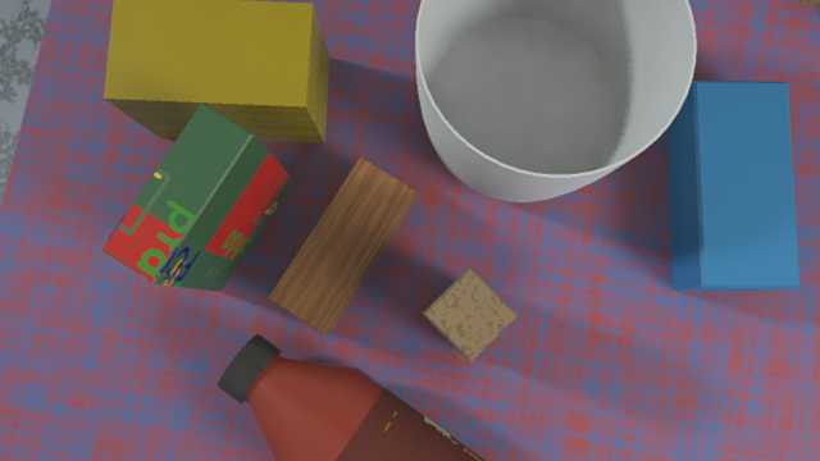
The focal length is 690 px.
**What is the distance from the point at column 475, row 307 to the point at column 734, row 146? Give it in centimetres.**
Approx. 15.4 cm.

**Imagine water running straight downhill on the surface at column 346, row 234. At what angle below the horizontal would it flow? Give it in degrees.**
Approx. 0°.

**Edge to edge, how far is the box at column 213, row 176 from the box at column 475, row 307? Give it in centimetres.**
Approx. 9.4 cm.

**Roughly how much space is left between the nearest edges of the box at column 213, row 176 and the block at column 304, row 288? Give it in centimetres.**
Approx. 2.8 cm.

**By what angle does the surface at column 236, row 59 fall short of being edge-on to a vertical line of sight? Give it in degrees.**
Approx. 90°.

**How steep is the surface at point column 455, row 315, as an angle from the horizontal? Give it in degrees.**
Approx. 0°.

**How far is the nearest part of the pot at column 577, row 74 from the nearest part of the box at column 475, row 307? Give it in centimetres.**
Approx. 4.1 cm.

